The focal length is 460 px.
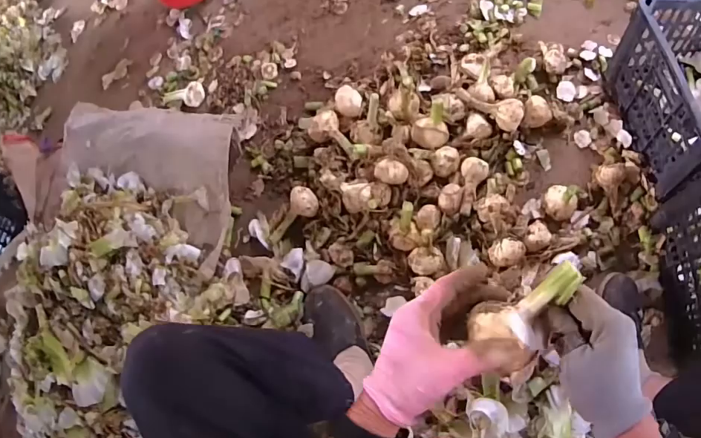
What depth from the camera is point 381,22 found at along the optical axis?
92.2 cm

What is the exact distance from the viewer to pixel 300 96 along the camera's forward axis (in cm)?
90.7

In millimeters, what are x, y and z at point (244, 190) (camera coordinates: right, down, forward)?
(-209, -50, 875)

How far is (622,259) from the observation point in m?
0.668

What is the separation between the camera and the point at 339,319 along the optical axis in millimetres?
717

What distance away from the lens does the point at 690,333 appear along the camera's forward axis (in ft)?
1.843

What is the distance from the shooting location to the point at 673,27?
0.589m

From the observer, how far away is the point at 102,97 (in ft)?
3.494

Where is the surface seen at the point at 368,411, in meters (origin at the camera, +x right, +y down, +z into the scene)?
(0.006, 0.148, 0.331)

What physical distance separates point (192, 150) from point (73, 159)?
1.261ft

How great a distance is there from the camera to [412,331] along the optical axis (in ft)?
1.115

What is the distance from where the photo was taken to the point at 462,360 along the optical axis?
311 millimetres

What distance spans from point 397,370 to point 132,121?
32.88 inches

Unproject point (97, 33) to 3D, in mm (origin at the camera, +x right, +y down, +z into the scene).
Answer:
(-812, -502, 1154)
